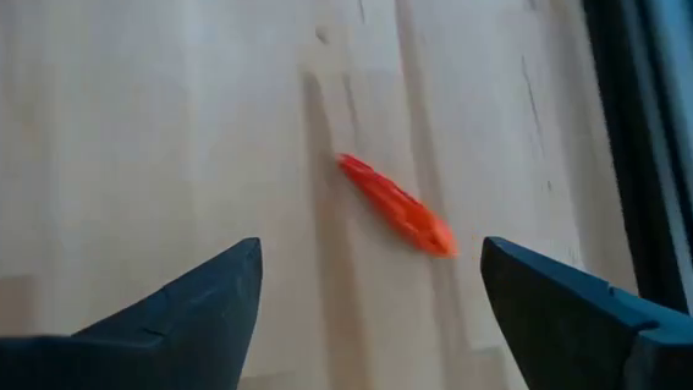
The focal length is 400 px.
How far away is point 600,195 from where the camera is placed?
0.184 m

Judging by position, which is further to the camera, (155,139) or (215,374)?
(155,139)

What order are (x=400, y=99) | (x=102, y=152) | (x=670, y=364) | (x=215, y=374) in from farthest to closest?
(x=400, y=99)
(x=102, y=152)
(x=215, y=374)
(x=670, y=364)

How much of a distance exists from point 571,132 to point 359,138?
0.102m

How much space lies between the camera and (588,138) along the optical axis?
0.186 metres

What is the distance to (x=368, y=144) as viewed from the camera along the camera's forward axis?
6.45 inches

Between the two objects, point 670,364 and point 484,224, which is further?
point 484,224

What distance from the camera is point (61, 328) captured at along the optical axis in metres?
0.132

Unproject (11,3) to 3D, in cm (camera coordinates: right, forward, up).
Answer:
(-12.4, 14.3, 7.1)

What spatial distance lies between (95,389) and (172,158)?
0.117 metres

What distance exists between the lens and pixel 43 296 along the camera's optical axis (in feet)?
0.435

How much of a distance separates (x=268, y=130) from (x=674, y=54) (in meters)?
0.197

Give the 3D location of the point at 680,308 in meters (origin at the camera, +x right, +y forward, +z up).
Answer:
(0.142, 0.169, -0.048)

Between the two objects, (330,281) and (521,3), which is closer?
(330,281)

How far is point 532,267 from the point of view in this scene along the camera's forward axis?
8.5 centimetres

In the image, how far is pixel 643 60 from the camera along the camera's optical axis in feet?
0.601

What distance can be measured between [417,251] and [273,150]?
70 mm

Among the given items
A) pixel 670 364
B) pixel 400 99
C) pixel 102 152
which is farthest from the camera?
pixel 400 99

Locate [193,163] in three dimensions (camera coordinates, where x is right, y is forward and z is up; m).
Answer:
(-0.058, 0.148, 0.012)

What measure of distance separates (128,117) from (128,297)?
2.57 inches

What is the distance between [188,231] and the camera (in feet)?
0.475

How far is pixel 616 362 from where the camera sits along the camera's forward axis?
0.208 ft

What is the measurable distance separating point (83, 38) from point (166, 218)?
0.075 metres
